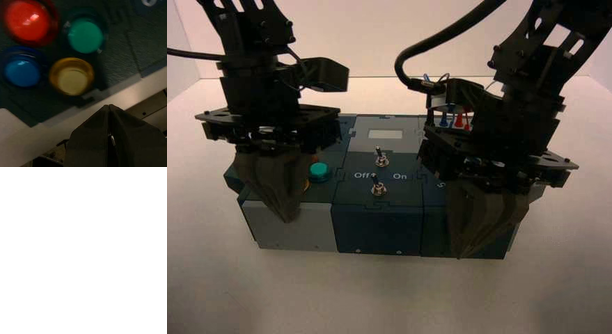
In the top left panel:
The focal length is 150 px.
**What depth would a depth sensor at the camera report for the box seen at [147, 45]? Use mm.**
115 millimeters

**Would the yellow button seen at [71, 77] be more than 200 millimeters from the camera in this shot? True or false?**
false

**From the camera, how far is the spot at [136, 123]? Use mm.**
91 millimeters

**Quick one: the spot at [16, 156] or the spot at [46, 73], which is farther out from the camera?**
the spot at [16, 156]

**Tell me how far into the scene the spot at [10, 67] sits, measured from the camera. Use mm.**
102 millimeters

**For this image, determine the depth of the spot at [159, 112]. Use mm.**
399 millimeters

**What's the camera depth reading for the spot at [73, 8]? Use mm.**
98 millimeters

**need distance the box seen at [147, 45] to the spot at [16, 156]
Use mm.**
313 millimeters

